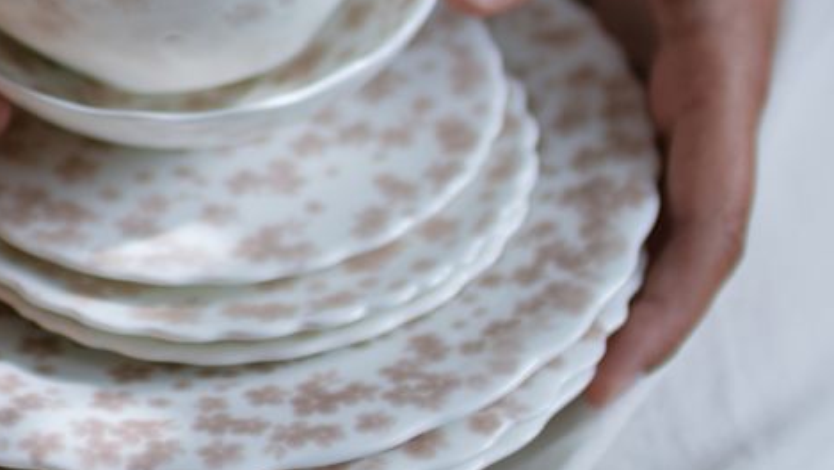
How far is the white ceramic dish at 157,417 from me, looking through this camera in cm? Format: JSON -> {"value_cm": 57.8}
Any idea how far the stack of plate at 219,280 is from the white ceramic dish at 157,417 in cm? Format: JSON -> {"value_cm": 3.5}
